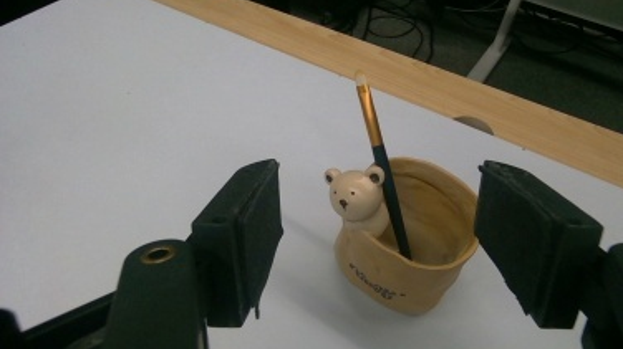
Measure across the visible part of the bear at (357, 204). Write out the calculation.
Actual span ≈ 3.1 cm
Opposite edges: (354, 171), (360, 229)
Span in pixels = sqrt((360 - 354)^2 + (229 - 171)^2) = 58 px
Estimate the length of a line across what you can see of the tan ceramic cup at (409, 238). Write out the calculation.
Actual span ≈ 9.1 cm
Opposite edges: (369, 296), (453, 177)
Span in pixels = sqrt((453 - 369)^2 + (296 - 177)^2) = 146 px
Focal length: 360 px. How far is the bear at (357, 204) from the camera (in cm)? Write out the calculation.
Distance = focal length * actual span / span in pixels = 360 * 3.1 / 58 = 19.2 cm
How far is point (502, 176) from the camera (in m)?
0.093
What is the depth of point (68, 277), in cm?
25.4
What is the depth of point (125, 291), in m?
0.060
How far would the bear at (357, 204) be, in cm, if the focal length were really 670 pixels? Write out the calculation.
Distance = focal length * actual span / span in pixels = 670 * 3.1 / 58 = 35.8 cm
